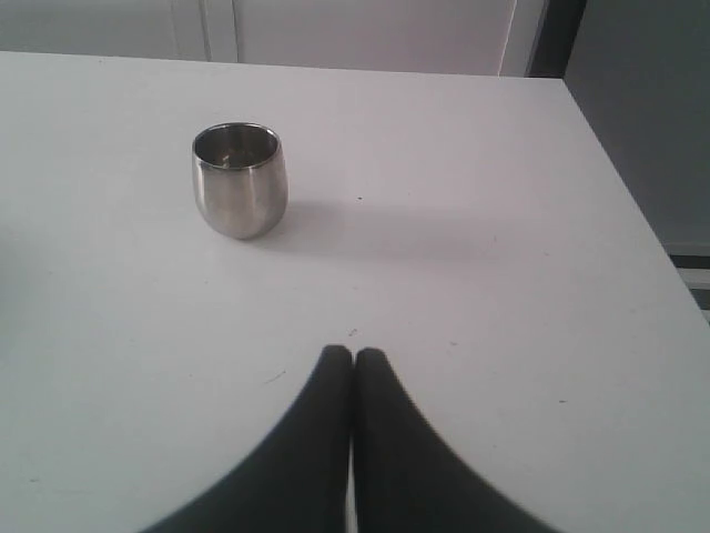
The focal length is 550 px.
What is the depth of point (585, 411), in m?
0.352
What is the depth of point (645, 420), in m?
0.349
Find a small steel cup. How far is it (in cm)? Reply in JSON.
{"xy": [240, 183], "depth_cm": 41.3}
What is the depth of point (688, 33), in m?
0.984
